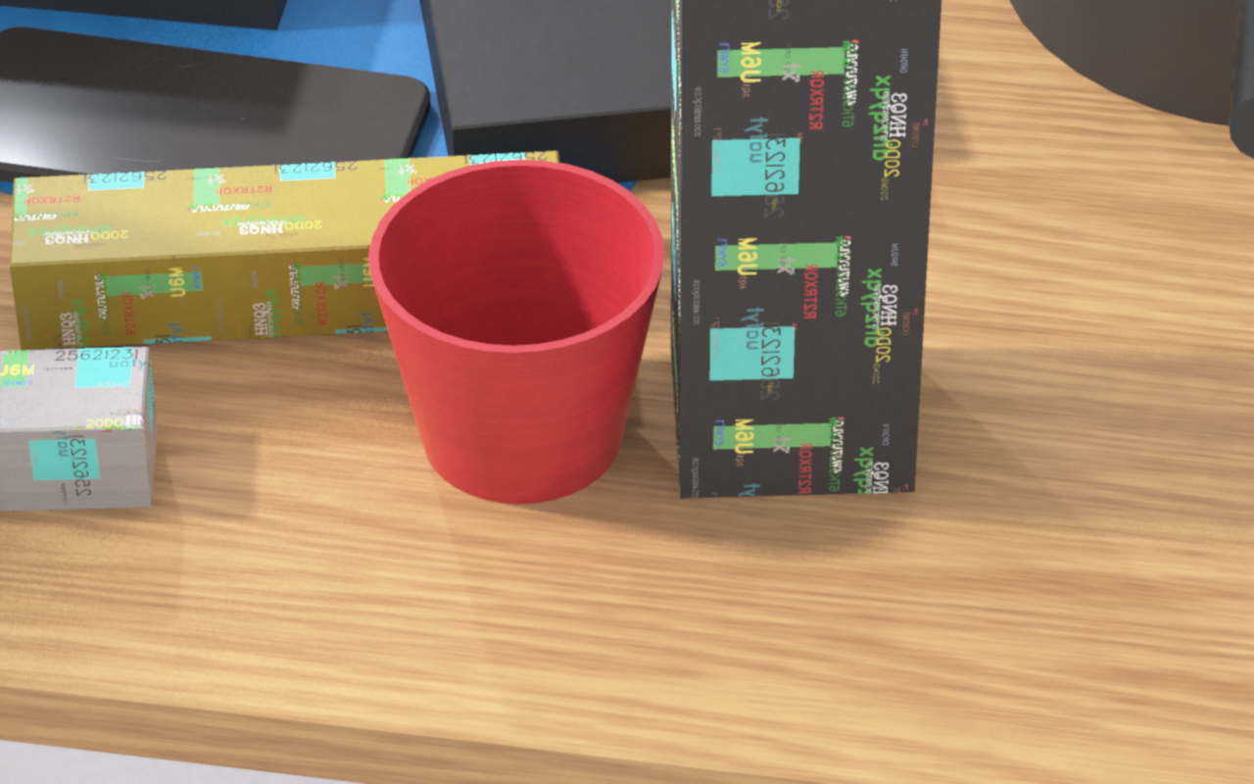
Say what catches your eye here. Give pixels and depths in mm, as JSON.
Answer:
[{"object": "box", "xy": [207, 251], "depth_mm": 1369}]

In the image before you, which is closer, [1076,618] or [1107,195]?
[1076,618]

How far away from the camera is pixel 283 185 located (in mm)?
1393

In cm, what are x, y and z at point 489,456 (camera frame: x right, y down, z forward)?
(-4.3, 2.0, 132.0)

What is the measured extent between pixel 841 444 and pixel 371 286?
0.17 metres

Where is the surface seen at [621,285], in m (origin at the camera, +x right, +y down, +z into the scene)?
(-0.002, -0.033, 1.343)

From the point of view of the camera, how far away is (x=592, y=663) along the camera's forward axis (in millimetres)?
1287

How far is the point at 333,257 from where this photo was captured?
1372 millimetres

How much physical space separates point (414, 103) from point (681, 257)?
22.7 cm

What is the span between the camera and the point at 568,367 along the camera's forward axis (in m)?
1.29

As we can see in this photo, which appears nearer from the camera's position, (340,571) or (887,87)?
(887,87)

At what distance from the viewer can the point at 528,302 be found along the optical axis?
53.83 inches

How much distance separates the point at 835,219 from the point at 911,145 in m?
0.04

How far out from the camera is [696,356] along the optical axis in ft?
4.26

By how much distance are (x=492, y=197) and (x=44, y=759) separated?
105.7cm

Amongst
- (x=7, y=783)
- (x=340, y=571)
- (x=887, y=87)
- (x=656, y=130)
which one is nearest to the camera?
(x=887, y=87)

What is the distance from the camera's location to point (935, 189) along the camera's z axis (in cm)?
145.0

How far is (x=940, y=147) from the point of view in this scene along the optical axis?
57.76 inches
